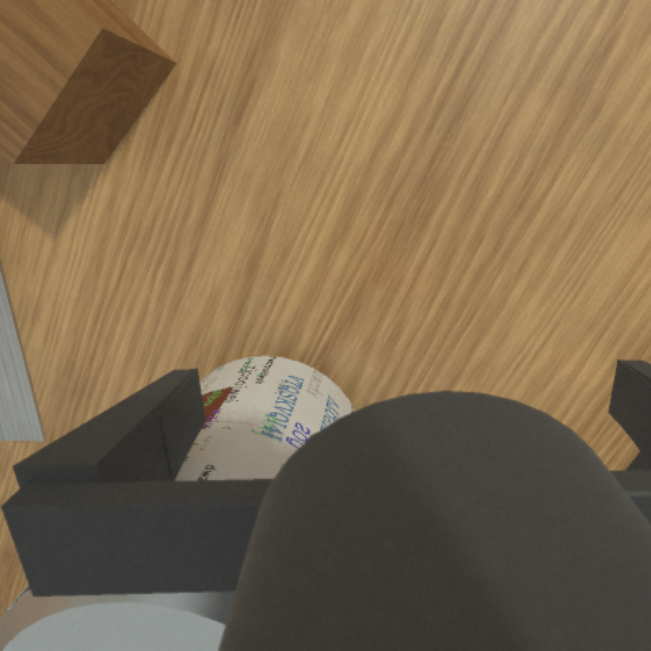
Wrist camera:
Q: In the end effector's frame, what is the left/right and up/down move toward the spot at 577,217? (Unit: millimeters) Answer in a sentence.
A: 65 millimeters to the right and 35 millimeters up should do it.
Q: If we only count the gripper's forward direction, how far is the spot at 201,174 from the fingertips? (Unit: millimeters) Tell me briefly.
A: 68 millimeters more.
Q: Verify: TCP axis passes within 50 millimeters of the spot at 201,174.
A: no
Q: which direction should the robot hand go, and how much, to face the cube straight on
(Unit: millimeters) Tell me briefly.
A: Translate 90 millimeters to the left and 75 millimeters up.
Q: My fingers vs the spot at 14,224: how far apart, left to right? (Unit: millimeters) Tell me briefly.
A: It's 140 millimeters to the left.
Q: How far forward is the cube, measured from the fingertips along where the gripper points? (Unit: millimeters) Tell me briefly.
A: That'd be 26 millimeters.
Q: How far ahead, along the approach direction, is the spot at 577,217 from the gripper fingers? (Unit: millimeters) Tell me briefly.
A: About 62 millimeters.
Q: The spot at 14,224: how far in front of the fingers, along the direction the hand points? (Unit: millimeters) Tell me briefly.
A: Roughly 71 millimeters ahead of the tips.
